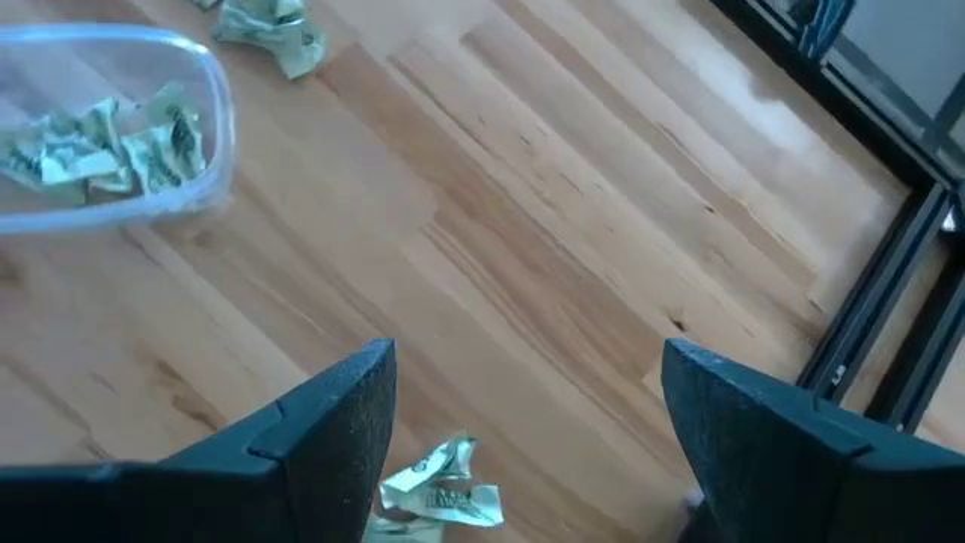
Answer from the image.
Q: State the gripper-frame displacement from the fingertips to the container at (104, 136). Tell me briefly.
A: The move is 227 mm left, 31 mm up and 185 mm forward.
